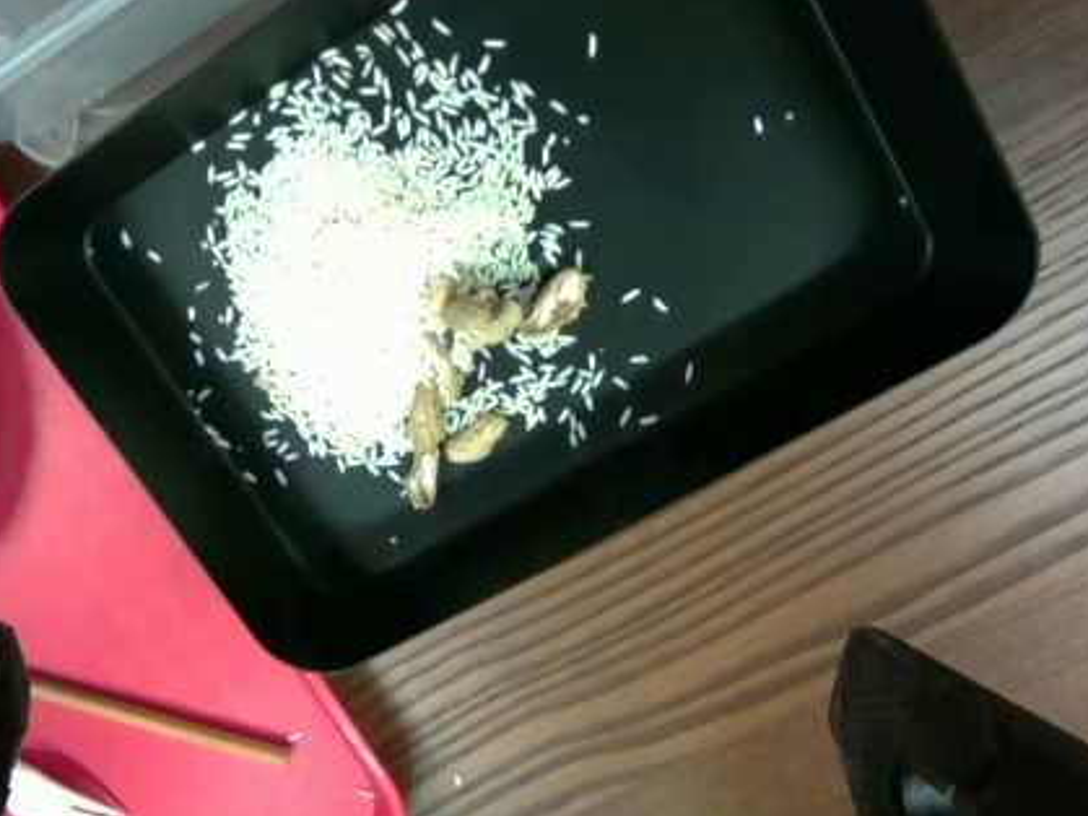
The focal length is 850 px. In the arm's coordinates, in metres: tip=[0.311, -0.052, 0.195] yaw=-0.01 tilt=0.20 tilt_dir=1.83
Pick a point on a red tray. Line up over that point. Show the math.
Red tray: at (76, 567)
Going straight down, the gripper lands at: (462, 330)
Offset right in the image: about -0.151 m
Offset up in the image: about -0.102 m
Image right, in the arm's axes = (cos(yaw), sin(yaw)) = (cos(-0.01), sin(-0.01)) = (1.000, -0.010)
Image up, in the arm's axes = (-sin(yaw), cos(yaw)) = (0.010, 1.000)
Move = offset right * image right + offset up * image up = -0.151 * (1.000, -0.010) + (-0.102) * (0.010, 1.000) = (-0.152, -0.100) m
New position = tip + move = (0.311, -0.052) + (-0.152, -0.100) = (0.159, -0.152) m
Length of the move = sqrt((-0.152)^2 + (-0.100)^2) = 0.182 m
Lined up to begin with (within 0.02 m)? 0.182 >= 0.02, so no
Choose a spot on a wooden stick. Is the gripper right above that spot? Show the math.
Wooden stick: at (162, 723)
Going straight down, the gripper lands at: (462, 330)
Offset right in the image: about -0.122 m
Offset up in the image: about -0.171 m
Image right, in the arm's axes = (cos(yaw), sin(yaw)) = (cos(-0.01), sin(-0.01)) = (1.000, -0.010)
Image up, in the arm's axes = (-sin(yaw), cos(yaw)) = (0.010, 1.000)
Move = offset right * image right + offset up * image up = -0.122 * (1.000, -0.010) + (-0.171) * (0.010, 1.000) = (-0.124, -0.170) m
New position = tip + move = (0.311, -0.052) + (-0.124, -0.170) = (0.187, -0.222) m
Length of the move = sqrt((-0.124)^2 + (-0.170)^2) = 0.210 m
Lined up (within 0.02 m)? 0.210 >= 0.02, so no
